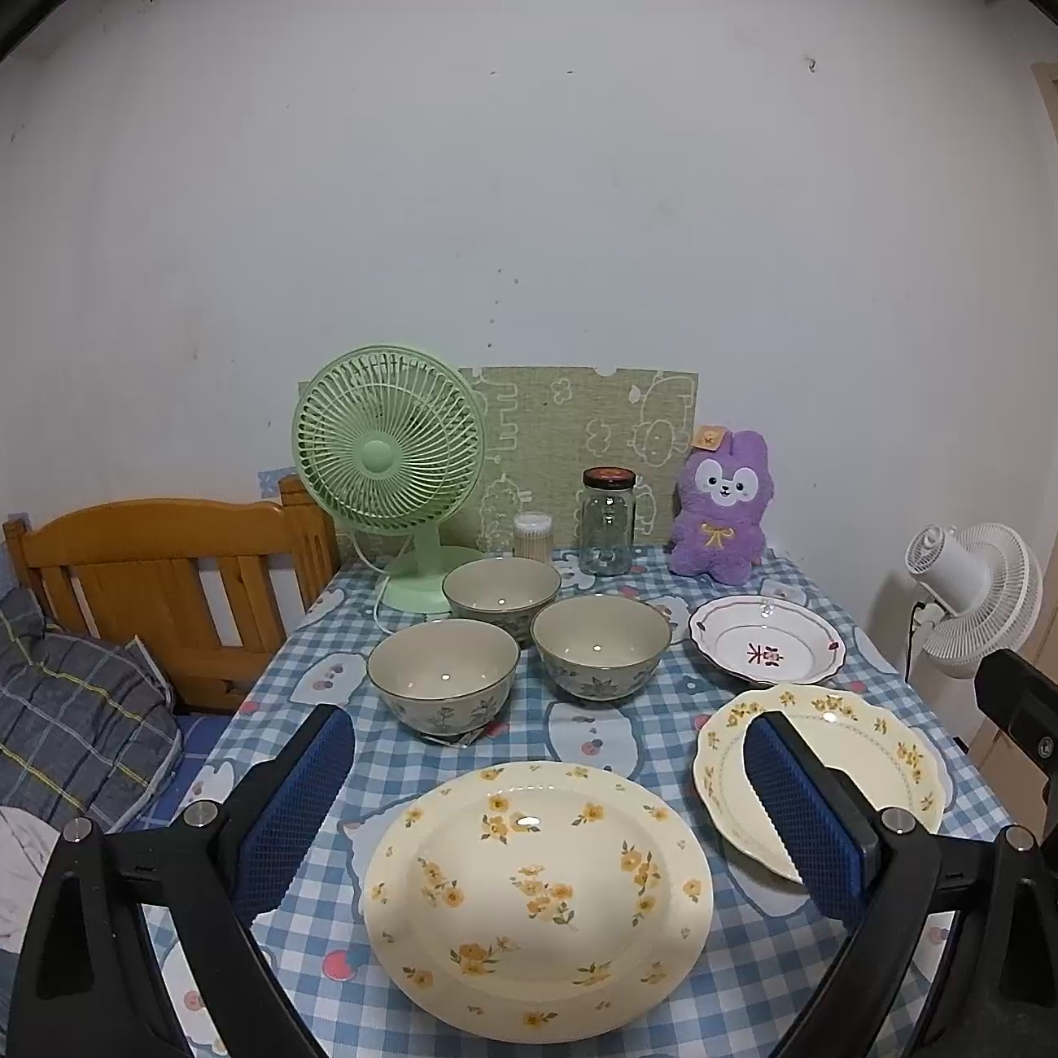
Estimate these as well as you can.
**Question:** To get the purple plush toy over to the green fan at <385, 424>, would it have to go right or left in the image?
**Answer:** Left

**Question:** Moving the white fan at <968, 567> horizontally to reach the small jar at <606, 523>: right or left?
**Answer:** Left

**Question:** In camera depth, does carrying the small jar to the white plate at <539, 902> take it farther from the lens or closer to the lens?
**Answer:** Closer

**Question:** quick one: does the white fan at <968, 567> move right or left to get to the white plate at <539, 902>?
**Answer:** Left

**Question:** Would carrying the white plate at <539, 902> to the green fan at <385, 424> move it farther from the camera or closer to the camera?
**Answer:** Farther

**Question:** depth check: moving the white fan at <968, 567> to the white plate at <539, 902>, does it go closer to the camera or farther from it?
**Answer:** Closer

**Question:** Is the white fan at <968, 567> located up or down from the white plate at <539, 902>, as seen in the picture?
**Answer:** Up

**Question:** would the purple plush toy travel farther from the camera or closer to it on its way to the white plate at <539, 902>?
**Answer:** Closer

